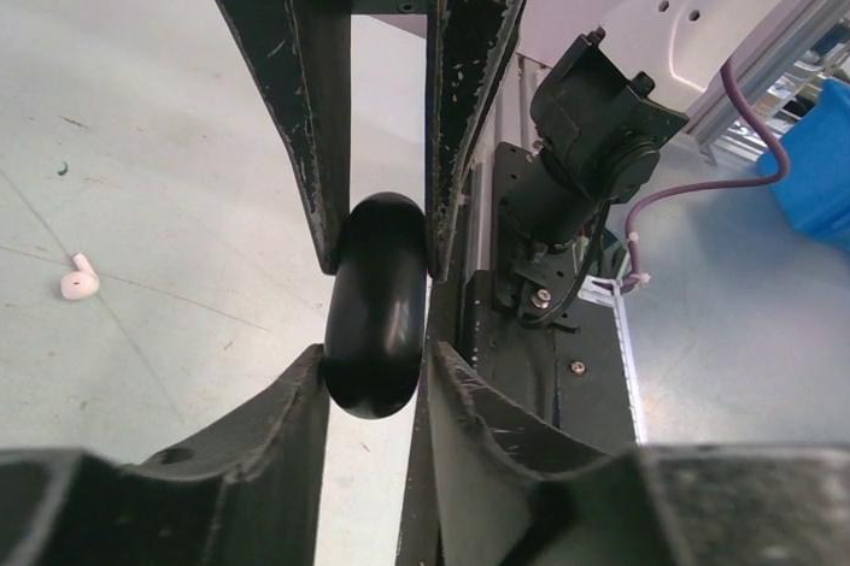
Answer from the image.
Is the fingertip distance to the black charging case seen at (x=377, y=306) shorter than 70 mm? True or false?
true
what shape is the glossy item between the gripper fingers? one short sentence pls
It's an elongated, rounded pill shape.
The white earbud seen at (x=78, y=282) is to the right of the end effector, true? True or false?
false
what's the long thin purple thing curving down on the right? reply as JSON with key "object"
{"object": "cable"}
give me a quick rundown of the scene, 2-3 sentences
Dark gripper fingers hold a glossy black rounded object over a scuffed, pale surface, with a small pale pink earbud lying off to the left. A second pair of worn black fingers reaches in from the top and touches the same object. On the right there's a black mechanical device on a dark rail, a purple cable, and something bright blue near the edge.
